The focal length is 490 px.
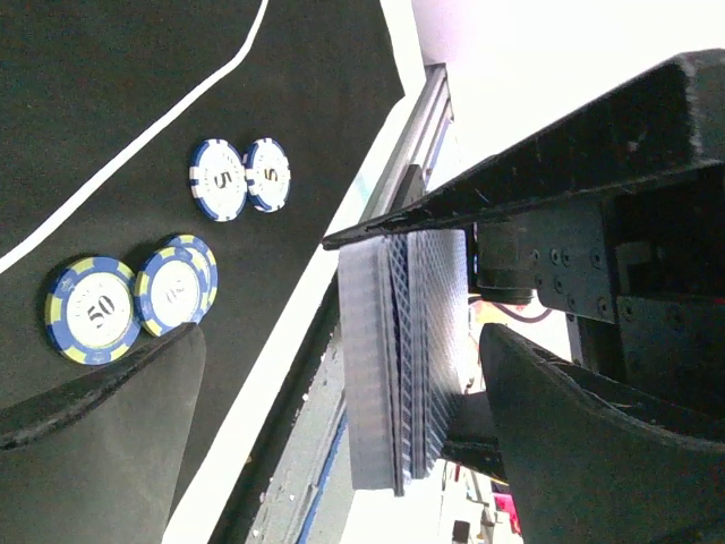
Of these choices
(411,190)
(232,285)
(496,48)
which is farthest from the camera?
(496,48)

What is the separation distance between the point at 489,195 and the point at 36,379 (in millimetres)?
156

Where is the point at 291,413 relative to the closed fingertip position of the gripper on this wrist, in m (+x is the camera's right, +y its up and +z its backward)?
(-0.037, -0.072, -0.159)

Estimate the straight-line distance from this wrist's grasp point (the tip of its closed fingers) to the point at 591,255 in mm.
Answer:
81

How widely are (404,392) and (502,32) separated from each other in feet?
1.965

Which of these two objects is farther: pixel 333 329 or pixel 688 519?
pixel 333 329

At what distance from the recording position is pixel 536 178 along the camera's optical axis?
125 millimetres

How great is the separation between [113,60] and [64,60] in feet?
0.072

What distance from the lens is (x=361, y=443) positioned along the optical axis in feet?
0.394

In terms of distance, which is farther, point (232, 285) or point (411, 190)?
point (411, 190)

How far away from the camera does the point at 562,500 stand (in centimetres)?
9.3

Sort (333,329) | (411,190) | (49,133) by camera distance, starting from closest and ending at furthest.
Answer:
(49,133) → (333,329) → (411,190)

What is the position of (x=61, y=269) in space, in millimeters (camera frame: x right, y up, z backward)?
(-105, 1, -165)

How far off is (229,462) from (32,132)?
17.9 cm

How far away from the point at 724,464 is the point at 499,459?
0.096 meters

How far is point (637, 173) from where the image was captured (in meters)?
0.103

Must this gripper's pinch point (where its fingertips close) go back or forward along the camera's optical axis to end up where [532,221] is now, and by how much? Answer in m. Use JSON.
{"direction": "forward", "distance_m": 0.035}

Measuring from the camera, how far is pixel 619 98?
10.4 centimetres

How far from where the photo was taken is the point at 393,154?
488mm

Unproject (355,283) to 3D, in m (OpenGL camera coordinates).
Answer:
(-0.002, -0.003, -0.117)

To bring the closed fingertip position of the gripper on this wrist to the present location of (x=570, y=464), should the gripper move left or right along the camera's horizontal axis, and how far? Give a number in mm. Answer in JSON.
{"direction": "right", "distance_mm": 45}

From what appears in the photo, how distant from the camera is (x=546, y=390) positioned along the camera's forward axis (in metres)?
0.099

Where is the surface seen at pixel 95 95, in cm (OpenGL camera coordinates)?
(-9.9, 6.6, -17.7)

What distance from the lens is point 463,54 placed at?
635 mm

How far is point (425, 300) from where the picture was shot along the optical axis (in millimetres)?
128

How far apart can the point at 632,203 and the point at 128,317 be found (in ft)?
0.589
